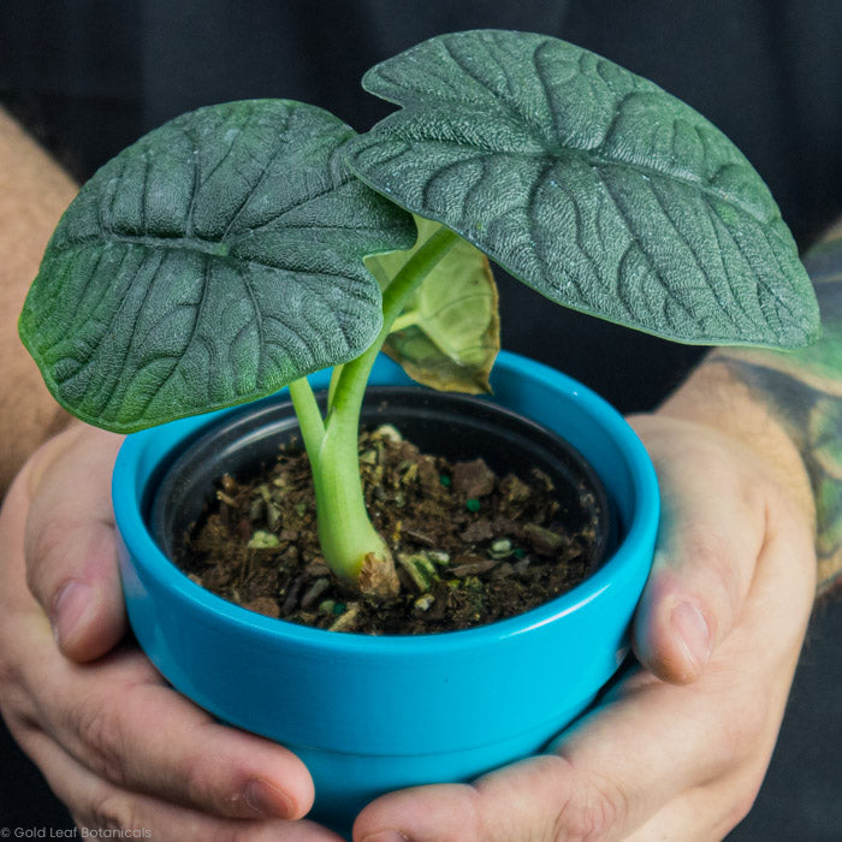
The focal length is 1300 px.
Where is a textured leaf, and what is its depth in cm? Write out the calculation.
Position in the image: (588, 187)
Edges: (372, 71), (816, 309)
Span in pixels = sqrt((816 - 372)^2 + (309 - 71)^2) = 504 px
Actual span: about 11.3 cm
Depth = focal length * actual span / span in pixels = 1300 * 11.3 / 504 = 29.1 cm
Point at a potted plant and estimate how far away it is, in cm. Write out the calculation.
Position in the image: (309, 302)
Edges: (201, 699), (580, 49)
Span in pixels = sqrt((580 - 201)^2 + (699 - 49)^2) = 752 px
Actual span: about 17.5 cm
Depth = focal length * actual span / span in pixels = 1300 * 17.5 / 752 = 30.3 cm
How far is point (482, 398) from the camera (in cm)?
40.4
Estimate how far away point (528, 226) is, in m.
0.272
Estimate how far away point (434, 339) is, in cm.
39.1
